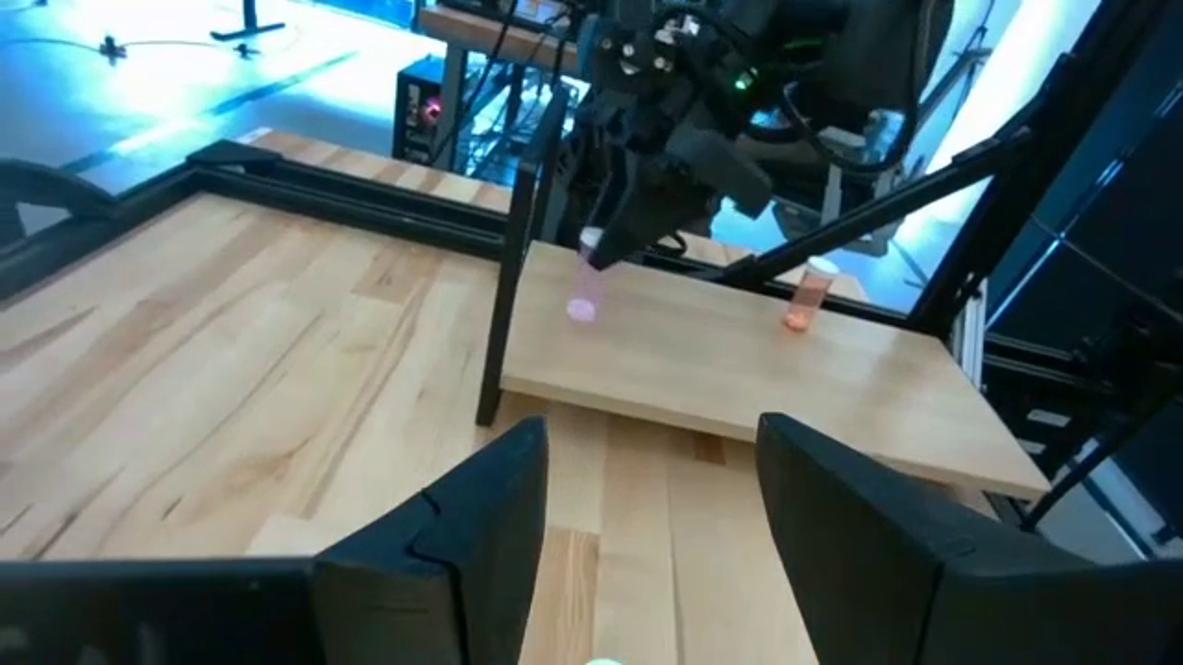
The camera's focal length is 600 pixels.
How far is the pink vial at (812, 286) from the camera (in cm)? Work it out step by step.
Physical size ≈ 6.2 cm
Edges: (792, 327), (825, 261)
Apparent size = sqrt((825 - 792)^2 + (327 - 261)^2) = 74 px
Distance from the camera = focal length * physical size / apparent size = 600 * 6.2 / 74 = 50.3 cm
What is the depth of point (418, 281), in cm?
52.1
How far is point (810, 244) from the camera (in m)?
0.549
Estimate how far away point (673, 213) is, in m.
0.354
